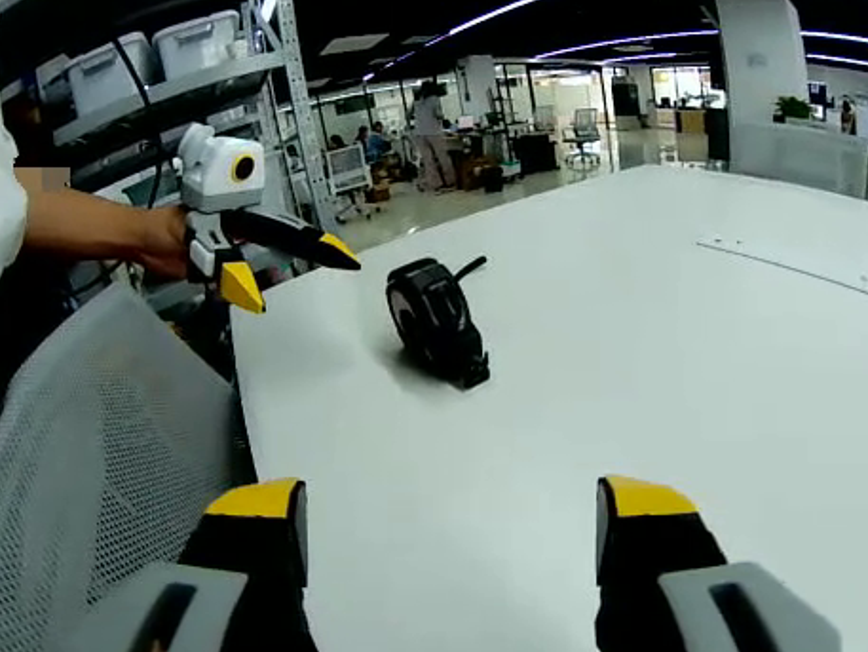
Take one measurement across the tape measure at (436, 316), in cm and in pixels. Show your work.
True span ≈ 9.6 cm
Endpoints: (435, 259), (439, 377)
Span in pixels = √((439 - 435)² + (377 - 259)²) = 118 px
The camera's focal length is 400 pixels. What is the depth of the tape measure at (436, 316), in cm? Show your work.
Distance from the camera = focal length × true span / span in pixels = 400 × 9.6 / 118 = 32.5 cm
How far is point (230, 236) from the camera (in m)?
0.34
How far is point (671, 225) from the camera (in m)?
0.57
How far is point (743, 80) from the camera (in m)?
3.40
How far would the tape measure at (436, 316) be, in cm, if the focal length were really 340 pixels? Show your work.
Distance from the camera = focal length × true span / span in pixels = 340 × 9.6 / 118 = 27.7 cm
